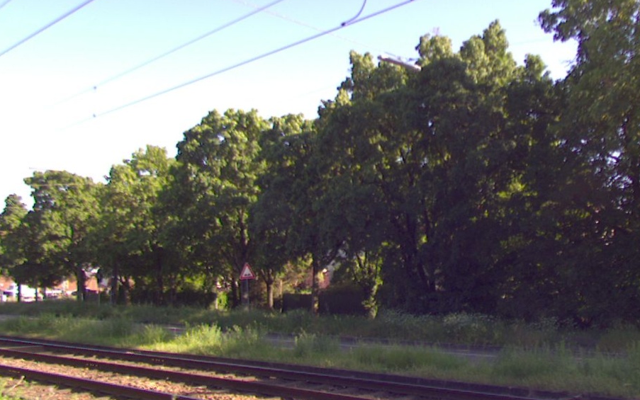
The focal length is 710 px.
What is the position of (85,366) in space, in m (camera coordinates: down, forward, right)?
(3.89, 17.42, -5.57)

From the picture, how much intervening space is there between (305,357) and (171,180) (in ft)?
106

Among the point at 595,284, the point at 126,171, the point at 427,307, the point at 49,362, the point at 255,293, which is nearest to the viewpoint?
the point at 49,362

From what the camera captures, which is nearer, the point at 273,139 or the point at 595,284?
the point at 595,284

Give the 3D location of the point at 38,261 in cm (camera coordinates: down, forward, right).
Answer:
(549, 6624, -2475)

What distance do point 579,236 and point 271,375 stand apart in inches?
686

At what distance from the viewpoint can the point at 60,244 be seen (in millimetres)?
68702

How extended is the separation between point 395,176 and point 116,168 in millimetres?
24083

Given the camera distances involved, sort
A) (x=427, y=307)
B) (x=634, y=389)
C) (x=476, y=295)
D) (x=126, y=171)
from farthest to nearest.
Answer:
(x=126, y=171), (x=427, y=307), (x=476, y=295), (x=634, y=389)

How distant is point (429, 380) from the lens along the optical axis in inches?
453

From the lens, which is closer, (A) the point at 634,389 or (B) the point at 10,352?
(A) the point at 634,389

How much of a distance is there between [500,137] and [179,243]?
69.9ft

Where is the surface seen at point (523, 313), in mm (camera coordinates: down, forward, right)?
(4454, 27821, 8266)

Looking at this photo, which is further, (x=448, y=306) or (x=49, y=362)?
(x=448, y=306)

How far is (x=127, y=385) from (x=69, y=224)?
52253mm

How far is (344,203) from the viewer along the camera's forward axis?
2711 cm

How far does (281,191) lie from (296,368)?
22041 millimetres

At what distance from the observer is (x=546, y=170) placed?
970 inches

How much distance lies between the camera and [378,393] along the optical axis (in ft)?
36.2

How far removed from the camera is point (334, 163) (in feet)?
95.4

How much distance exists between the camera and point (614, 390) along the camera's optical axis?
9.16 metres

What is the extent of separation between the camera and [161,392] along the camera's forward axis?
11564 mm

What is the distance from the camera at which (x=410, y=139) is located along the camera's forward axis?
94.7ft
